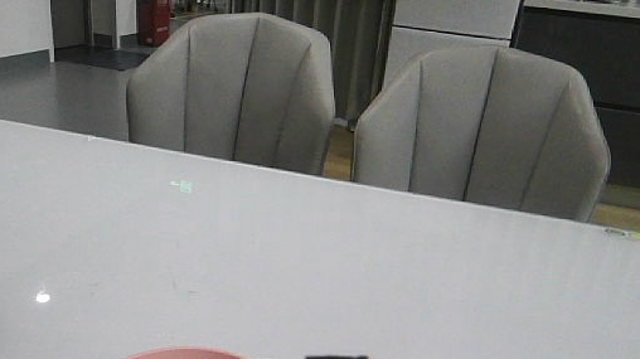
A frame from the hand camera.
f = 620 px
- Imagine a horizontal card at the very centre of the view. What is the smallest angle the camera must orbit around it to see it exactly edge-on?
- roughly 19 deg
